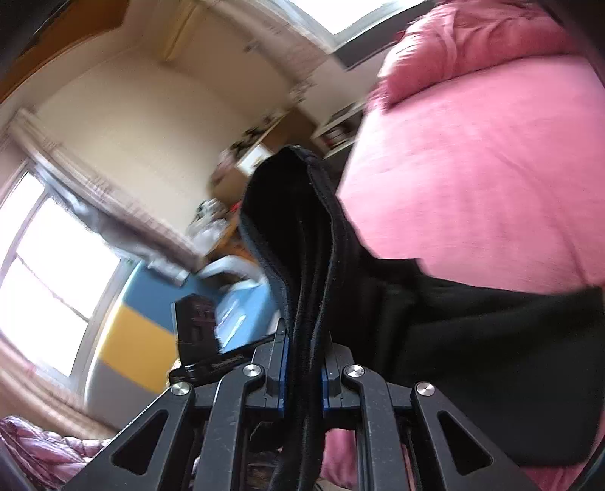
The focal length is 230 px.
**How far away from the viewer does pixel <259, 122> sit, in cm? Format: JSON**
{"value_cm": 204.6}

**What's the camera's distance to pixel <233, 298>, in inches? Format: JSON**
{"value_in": 46.8}

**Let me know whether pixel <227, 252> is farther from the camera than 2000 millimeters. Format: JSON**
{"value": false}

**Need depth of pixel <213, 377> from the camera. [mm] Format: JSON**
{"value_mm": 210}

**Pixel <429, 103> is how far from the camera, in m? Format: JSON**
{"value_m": 0.607}

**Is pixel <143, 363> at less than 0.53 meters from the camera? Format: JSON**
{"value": false}

